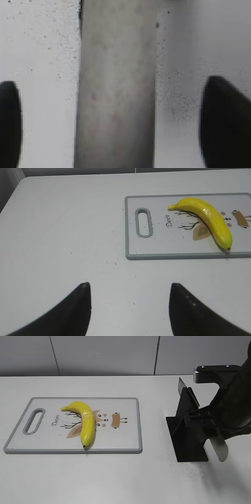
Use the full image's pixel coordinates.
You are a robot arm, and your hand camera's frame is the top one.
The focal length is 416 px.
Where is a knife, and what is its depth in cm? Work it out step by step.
Location: (116, 50)
Edge pixels: (81, 39), (154, 42)
Size in pixels = sqrt((154 - 81)**2 + (42 - 39)**2) = 73 px
Real size ~ 1.6 cm
Depth = focal length * real size / size in pixels = 416 * 1.6 / 73 = 9.1 cm
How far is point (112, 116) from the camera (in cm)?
8.9
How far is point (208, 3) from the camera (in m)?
0.231
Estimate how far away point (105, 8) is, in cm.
8.8
